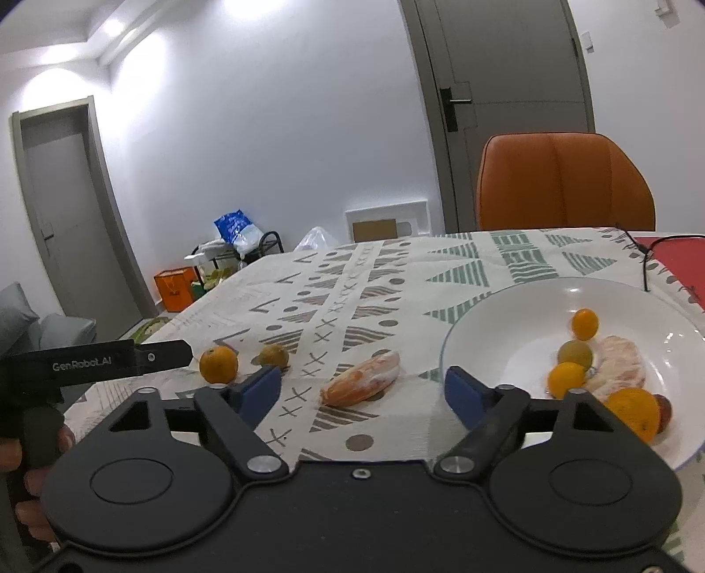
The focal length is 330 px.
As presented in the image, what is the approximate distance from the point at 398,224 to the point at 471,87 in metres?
0.844

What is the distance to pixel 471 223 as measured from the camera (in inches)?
65.67

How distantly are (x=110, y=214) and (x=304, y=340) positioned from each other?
104.43 inches

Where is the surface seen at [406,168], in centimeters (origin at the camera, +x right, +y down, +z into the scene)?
(23.4, -64.6, 163.5)

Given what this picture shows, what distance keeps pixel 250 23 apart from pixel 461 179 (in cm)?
157.9

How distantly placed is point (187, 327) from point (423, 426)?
357 mm

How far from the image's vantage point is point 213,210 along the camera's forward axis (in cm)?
205.7

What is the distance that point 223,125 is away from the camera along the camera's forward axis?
5.740 ft

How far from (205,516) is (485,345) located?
0.741 feet

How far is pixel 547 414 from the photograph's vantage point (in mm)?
78

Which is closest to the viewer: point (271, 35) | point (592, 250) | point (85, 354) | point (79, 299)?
point (85, 354)

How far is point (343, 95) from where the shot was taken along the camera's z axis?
60.12 inches

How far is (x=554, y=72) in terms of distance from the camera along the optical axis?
1.165 meters

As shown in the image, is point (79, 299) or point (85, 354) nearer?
point (85, 354)

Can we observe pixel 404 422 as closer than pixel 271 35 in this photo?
Yes

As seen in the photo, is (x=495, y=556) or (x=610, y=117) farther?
(x=610, y=117)

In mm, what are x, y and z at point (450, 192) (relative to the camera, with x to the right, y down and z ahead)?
(461, -517, 1627)

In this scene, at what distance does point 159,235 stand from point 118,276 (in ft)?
1.680

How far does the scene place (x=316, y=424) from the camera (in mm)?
227

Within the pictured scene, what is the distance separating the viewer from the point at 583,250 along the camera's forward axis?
14.62 inches

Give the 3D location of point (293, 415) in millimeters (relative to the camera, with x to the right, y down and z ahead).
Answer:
(-53, 97, 240)

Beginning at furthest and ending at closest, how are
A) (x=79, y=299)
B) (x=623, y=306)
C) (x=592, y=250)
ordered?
1. (x=79, y=299)
2. (x=592, y=250)
3. (x=623, y=306)

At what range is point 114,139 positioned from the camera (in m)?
1.893
